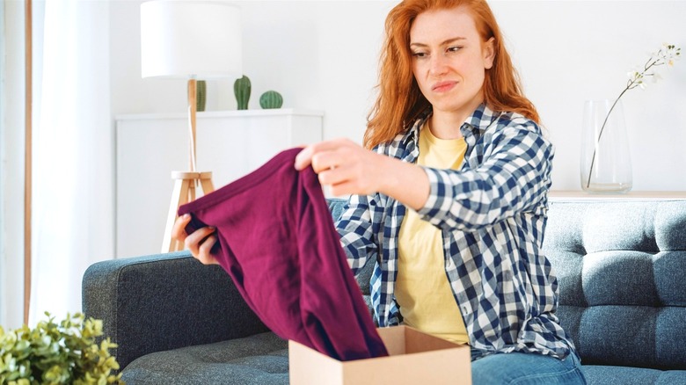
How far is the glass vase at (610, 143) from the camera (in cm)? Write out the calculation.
Edges: (606, 99), (605, 192)
Physical span ≈ 29.5 cm
Span in pixels = sqrt((606 - 605)^2 + (192 - 99)^2) = 93 px
Focal length ≈ 850 px
Depth = focal length * physical span / span in pixels = 850 * 29.5 / 93 = 269.6 cm
